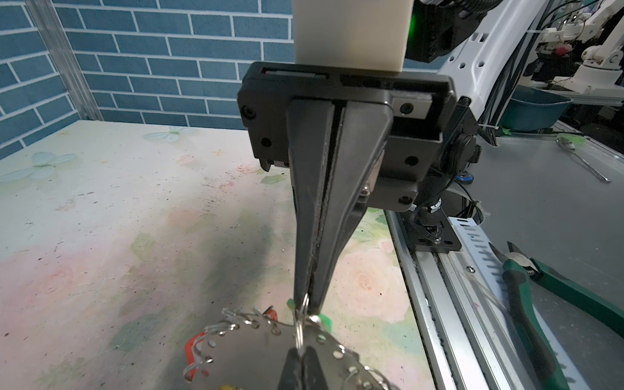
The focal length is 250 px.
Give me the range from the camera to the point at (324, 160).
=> 10.5 centimetres
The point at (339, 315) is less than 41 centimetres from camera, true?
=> yes
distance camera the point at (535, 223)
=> 40.5 centimetres
